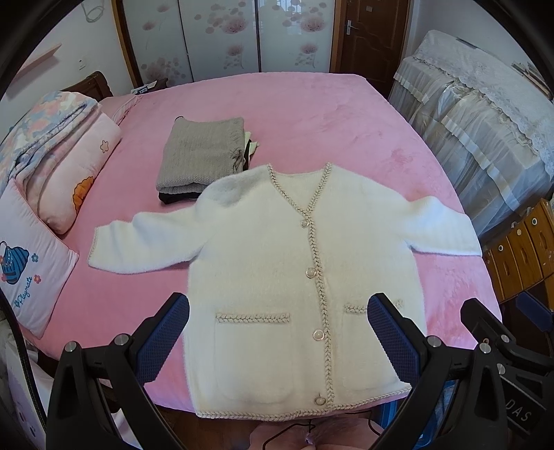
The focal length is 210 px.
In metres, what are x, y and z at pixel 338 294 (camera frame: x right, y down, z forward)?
(0.140, 0.130, 0.439)

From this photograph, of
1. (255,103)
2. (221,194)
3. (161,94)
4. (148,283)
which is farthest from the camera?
(161,94)

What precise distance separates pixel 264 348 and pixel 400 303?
0.319 m

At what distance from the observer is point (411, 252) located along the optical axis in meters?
0.483

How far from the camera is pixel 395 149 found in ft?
2.285

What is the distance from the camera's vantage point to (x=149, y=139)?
824 mm

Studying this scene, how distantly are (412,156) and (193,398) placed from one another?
40.37 inches

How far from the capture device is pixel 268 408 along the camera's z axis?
1.040 ft

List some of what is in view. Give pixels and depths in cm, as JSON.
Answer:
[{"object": "white cardigan", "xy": [277, 249], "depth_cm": 49.9}]

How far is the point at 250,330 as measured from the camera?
405mm

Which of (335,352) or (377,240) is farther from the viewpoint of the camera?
(377,240)

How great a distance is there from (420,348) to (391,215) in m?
0.551

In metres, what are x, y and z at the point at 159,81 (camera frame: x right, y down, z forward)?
(-1.152, -1.533, 1.513)

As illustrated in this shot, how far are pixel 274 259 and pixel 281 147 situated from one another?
0.425 m

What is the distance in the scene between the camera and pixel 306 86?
103.0 centimetres

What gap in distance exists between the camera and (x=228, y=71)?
5.480 feet

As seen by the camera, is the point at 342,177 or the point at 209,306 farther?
the point at 342,177

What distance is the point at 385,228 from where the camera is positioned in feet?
1.692
